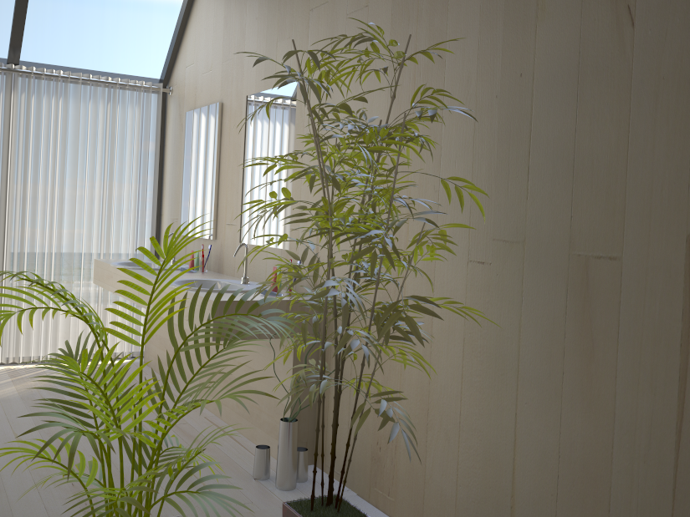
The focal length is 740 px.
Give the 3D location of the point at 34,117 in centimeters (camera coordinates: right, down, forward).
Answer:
(-218, -99, 507)

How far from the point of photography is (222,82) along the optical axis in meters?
4.61

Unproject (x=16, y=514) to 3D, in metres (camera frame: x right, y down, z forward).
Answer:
(-1.22, 0.95, 2.76)

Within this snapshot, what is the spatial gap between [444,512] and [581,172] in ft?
4.27

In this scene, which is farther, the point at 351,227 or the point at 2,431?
the point at 2,431

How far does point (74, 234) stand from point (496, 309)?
369cm

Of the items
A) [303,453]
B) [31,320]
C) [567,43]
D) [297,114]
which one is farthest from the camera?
[297,114]

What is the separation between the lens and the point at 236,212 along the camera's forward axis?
14.3 ft

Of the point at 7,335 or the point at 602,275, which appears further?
the point at 7,335

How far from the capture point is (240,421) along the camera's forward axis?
12.9 feet

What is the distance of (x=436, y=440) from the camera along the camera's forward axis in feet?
8.93

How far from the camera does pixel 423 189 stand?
2800 mm

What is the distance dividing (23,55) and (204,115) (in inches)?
444

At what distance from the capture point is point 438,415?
107 inches

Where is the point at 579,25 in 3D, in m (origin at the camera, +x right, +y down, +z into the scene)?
(0.68, -0.68, 2.16)

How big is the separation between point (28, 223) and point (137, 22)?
11.0 m

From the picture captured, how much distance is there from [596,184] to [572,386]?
1.92ft

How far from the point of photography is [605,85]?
6.84 ft

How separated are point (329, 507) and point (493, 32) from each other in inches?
64.2

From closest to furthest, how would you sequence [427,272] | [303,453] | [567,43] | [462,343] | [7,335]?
[567,43] < [462,343] < [427,272] < [303,453] < [7,335]

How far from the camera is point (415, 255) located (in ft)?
7.11

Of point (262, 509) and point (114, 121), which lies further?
point (114, 121)

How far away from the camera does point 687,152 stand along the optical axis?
187cm
